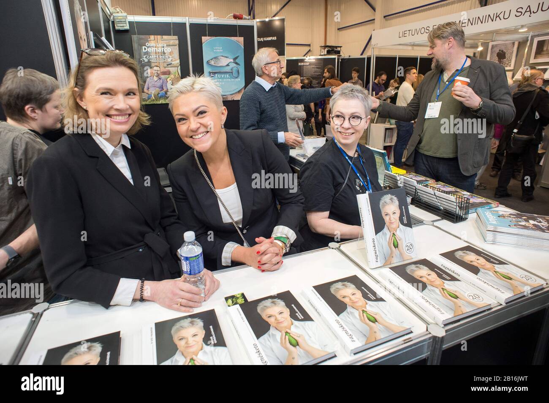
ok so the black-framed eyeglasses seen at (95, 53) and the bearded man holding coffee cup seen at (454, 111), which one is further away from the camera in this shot The bearded man holding coffee cup.
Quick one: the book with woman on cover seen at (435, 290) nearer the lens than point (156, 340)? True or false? False.
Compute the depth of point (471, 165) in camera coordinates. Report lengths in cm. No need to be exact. Approx. 178 centimetres.
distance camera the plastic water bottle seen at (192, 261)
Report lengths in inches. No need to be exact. Approx. 37 inches.
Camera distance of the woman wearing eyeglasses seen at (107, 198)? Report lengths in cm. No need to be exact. Approx. 102 centimetres.
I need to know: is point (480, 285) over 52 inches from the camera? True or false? False.
